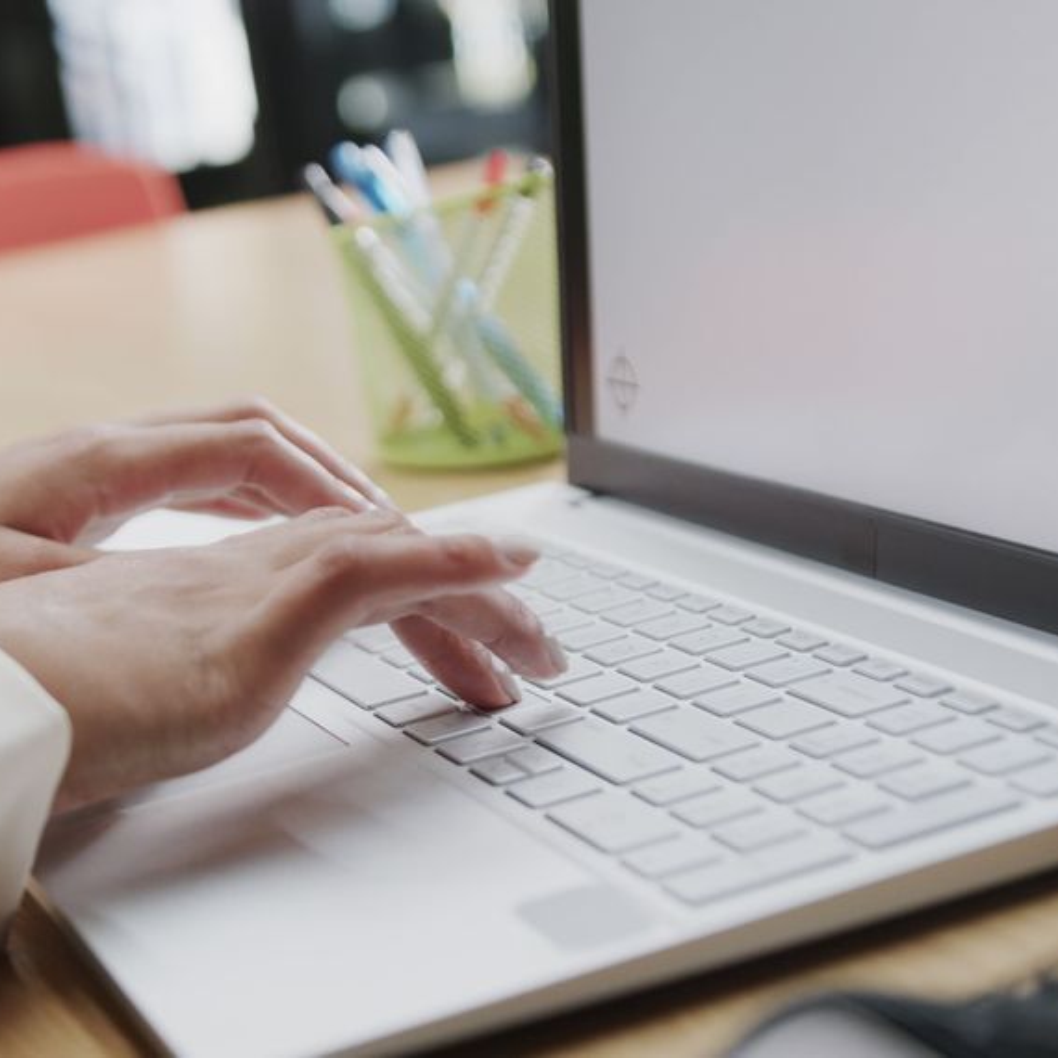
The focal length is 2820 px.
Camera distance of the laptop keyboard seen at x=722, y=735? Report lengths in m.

About 0.747 m.

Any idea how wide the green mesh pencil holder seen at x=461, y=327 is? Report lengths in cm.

About 7.9 cm.

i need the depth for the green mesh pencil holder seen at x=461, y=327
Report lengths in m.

About 1.098 m.

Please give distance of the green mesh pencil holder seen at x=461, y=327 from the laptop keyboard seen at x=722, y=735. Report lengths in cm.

About 38.0 cm.

